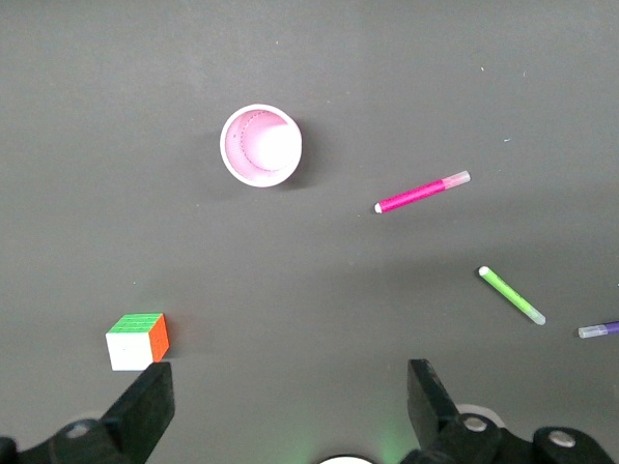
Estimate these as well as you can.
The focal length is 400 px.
> How far from the camera would you say the spot at pixel 521,341 is?
(A) 61 cm (B) 33 cm (C) 18 cm
A
> How far is the spot at pixel 203,63 from where the picture was taken?
(A) 52 cm (B) 76 cm
A
> What depth does the camera see the spot at pixel 174,36 at?
(A) 33 cm (B) 51 cm (C) 77 cm (D) 117 cm
B
> What's the depth of the spot at pixel 242,58 in this frame?
(A) 83 cm (B) 51 cm (C) 20 cm (D) 32 cm
B
> How far is the spot at pixel 367,233 from where the picture was taken?
(A) 39 cm (B) 57 cm
B
> What's the z-distance of the spot at pixel 311,178 from the camera?
(A) 95 cm (B) 55 cm
B
> Tell me how far into the scene the spot at pixel 226,173 sits, measured from the camera.
(A) 87 cm (B) 35 cm (C) 55 cm (D) 138 cm
C
